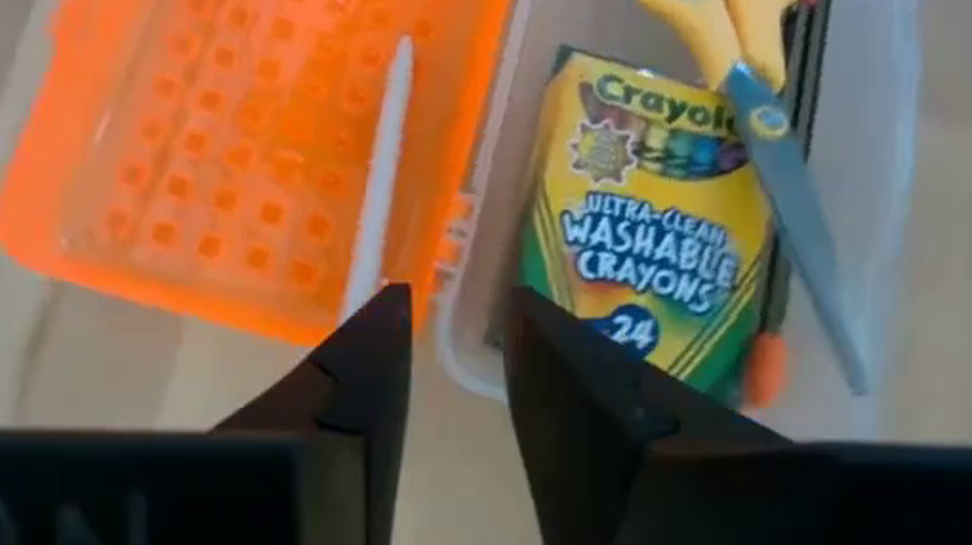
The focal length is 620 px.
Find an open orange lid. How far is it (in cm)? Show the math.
Location: (151, 109)
Edges: (62, 6), (481, 119)
Apparent span = √((481 - 62)² + (119 - 6)²) = 434 px
Physical span ≈ 14.6 cm
Distance = focal length · physical span / apparent span = 620 · 14.6 / 434 = 20.9 cm
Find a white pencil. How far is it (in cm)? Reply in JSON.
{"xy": [380, 174], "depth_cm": 22.5}
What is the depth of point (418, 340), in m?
0.22
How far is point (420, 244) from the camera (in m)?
0.21
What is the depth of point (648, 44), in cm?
23.5
